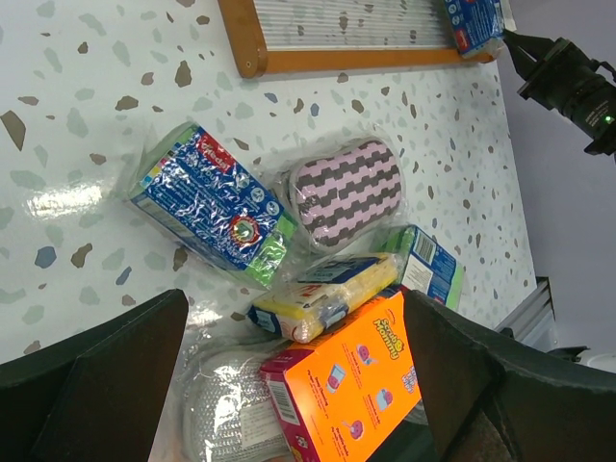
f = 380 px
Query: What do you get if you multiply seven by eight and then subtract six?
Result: You get fifty, because seven times eight is fifty-six.
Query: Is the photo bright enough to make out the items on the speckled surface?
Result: Yes, it's well lit
Query: If the hand keeps moving straight where it points, how far until the fingertips are level with the blue-and-green pack near (212, 207), in metres?
Result: 0.11 m
Query: In which direction and by how much should the end effector translate sideways to align with the blue-and-green pack near (212, 207), in metres?
Result: left by 0.06 m
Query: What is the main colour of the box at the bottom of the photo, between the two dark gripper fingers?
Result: Orange
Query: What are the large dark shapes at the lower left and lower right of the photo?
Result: They are the fingers of the gripper that the camera is mounted on.
